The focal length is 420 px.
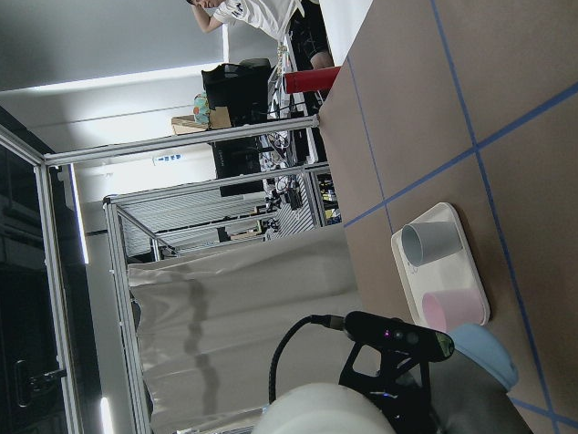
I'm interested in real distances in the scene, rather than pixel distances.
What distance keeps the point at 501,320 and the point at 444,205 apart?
21.3cm

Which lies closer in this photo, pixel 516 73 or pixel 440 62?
pixel 516 73

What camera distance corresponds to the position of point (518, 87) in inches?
21.11

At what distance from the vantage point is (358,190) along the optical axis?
3.970 ft

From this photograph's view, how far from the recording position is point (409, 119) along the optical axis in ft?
2.733

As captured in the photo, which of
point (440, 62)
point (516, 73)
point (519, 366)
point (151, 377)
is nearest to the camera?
point (516, 73)

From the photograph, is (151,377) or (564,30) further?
(151,377)

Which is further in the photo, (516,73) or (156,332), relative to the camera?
(156,332)

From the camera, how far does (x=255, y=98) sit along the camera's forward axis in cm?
226.0

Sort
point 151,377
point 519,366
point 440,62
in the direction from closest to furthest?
point 519,366 → point 440,62 → point 151,377

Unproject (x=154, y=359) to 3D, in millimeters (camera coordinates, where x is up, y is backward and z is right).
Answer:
(-620, -1834, -584)

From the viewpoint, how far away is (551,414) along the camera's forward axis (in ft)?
1.937

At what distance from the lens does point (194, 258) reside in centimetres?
192.3

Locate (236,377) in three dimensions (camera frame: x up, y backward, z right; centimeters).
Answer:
(-71.1, -187.5, -23.3)

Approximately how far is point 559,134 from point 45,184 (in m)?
1.347

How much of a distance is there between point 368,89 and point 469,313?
0.570 meters

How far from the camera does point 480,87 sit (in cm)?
60.7

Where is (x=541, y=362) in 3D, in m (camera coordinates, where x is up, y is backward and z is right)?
(-0.204, -0.589, 0.355)

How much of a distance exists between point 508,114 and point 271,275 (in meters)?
1.486

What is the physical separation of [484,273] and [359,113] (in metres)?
0.559

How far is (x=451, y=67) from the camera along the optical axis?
666mm

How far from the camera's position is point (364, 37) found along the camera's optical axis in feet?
3.202

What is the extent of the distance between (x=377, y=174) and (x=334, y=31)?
26.33 inches
